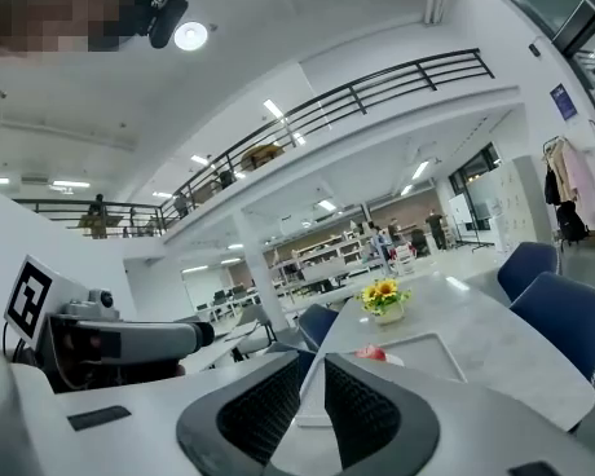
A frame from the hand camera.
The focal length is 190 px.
In the actual world, pixel 274,172 is how far from pixel 140,212 (m)? No need to be exact. Reply in plain English.
I get 3.6 metres.
Could you work out the distance between the apple at 373,352 and pixel 322,104 (m)? No need to be exact. Reply in plain English.
About 3.8 metres apart.
Along the viewing direction, how far away is the apple at 373,352 (m)? No need to be exact. Reply in plain English.
0.4 metres from the camera.
Estimate the extra distance from the camera to pixel 399,92 compared with pixel 418,344. Measure in m. No need to be exact. Reply in plain English.
About 2.2 metres.
Give the depth of pixel 140,212 relative to the camera. Measure in m. No need to be exact. Reply in plain English.
I'd estimate 4.1 metres.
Please determine whether pixel 322,104 is closer to the camera than pixel 413,109. True or false?
false
